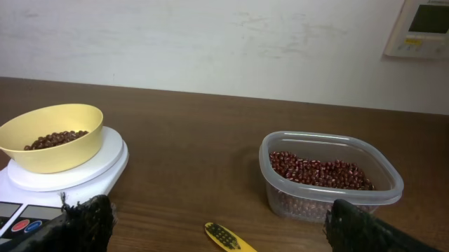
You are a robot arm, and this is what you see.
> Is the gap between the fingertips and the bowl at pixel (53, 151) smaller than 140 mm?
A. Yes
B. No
B
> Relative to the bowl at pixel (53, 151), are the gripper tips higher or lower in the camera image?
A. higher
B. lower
B
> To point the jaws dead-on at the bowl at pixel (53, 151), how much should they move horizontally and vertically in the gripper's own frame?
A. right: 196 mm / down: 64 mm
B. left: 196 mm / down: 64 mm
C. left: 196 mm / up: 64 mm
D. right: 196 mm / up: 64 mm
B
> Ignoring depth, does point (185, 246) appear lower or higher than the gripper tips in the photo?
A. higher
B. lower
B
